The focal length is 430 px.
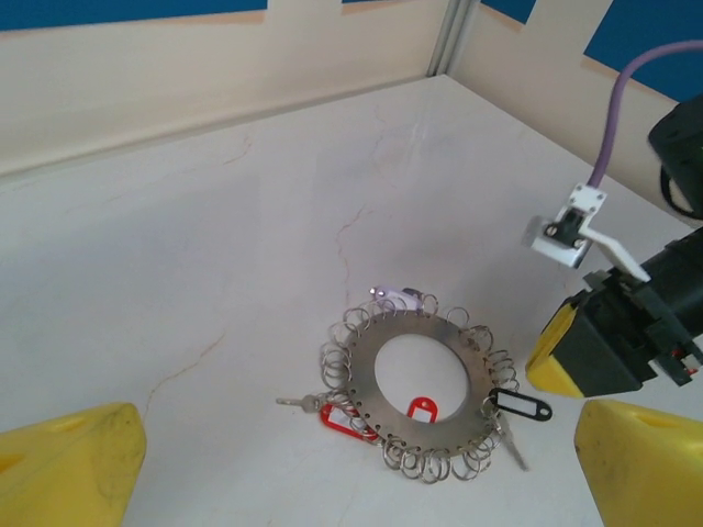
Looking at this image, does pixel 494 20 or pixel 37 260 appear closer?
pixel 37 260

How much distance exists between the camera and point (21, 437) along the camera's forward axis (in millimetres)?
75

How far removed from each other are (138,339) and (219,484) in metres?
0.135

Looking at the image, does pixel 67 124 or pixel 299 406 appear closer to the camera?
pixel 299 406

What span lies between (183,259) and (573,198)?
0.336 m

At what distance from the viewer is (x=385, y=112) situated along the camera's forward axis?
2.237 feet

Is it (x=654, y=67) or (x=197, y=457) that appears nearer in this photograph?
(x=197, y=457)

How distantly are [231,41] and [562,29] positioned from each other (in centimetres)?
51.0

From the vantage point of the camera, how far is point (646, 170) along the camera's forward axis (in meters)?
0.659

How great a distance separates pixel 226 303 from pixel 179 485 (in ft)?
0.502

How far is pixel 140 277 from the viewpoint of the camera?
0.392 meters

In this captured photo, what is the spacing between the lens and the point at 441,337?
0.406m

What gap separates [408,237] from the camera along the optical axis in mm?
494

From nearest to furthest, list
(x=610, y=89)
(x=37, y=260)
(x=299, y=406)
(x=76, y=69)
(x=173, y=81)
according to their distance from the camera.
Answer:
(x=299, y=406)
(x=37, y=260)
(x=76, y=69)
(x=173, y=81)
(x=610, y=89)

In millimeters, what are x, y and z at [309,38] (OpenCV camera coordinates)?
(-62, -324, 621)

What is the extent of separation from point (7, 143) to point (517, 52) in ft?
2.466

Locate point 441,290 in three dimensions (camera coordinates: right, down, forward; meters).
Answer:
(0.092, 0.029, 0.450)

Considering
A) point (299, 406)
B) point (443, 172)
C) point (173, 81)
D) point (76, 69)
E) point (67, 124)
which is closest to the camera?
point (299, 406)

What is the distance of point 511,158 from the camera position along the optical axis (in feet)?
2.162

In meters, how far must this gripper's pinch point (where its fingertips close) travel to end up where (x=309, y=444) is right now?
0.251

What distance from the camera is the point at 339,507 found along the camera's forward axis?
0.971ft

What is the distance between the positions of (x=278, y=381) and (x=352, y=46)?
55.6 cm

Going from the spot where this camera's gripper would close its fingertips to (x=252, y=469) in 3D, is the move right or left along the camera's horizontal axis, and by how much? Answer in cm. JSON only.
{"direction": "left", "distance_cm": 7.2}

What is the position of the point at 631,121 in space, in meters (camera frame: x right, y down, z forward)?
(0.424, -0.215, 0.650)

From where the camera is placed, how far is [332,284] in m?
0.428

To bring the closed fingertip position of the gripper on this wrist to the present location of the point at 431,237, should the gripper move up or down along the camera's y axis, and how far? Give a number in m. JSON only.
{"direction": "up", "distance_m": 0.064}

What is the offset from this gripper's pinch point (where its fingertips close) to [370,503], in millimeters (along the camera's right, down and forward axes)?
(12, 134, 208)
